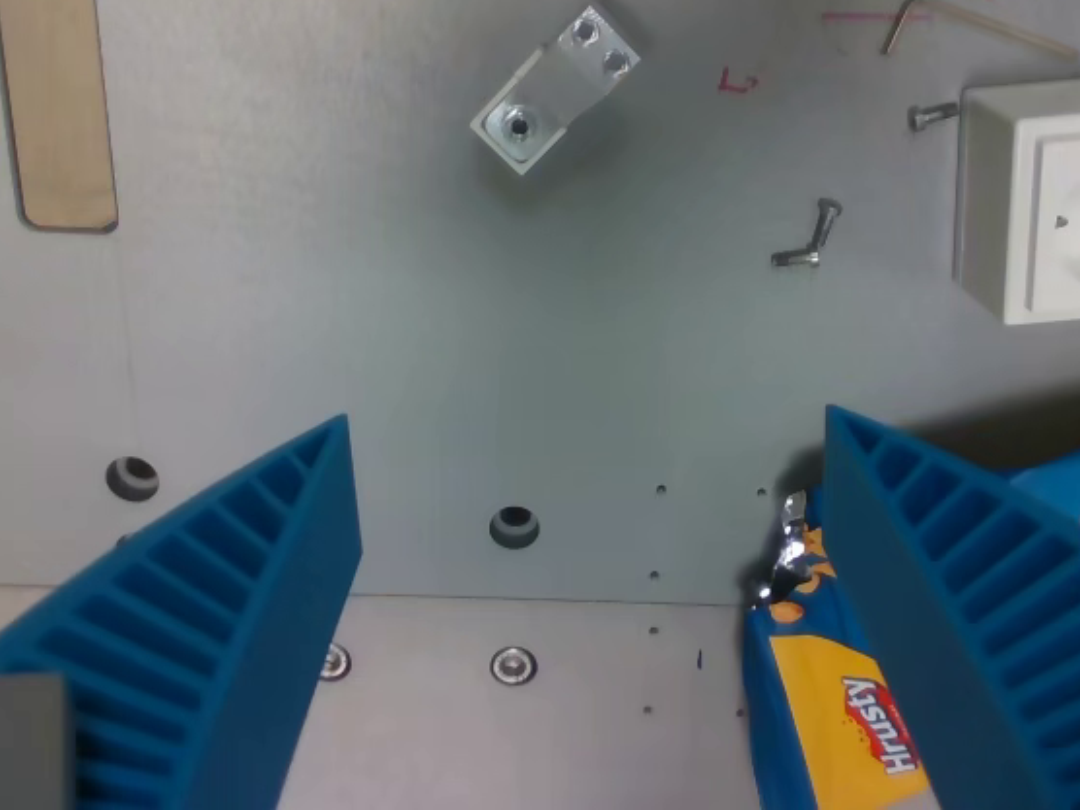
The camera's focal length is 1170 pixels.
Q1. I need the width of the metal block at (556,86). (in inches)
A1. Roughly 0.8 in.

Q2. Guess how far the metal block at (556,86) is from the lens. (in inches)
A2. Roughly 13.6 in.

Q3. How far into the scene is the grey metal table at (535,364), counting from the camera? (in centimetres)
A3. Close to 40.7 cm.

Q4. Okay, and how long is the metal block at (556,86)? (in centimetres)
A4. My estimate is 5.2 cm.

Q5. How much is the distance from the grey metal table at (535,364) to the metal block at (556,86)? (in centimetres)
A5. Roughly 10.3 cm.

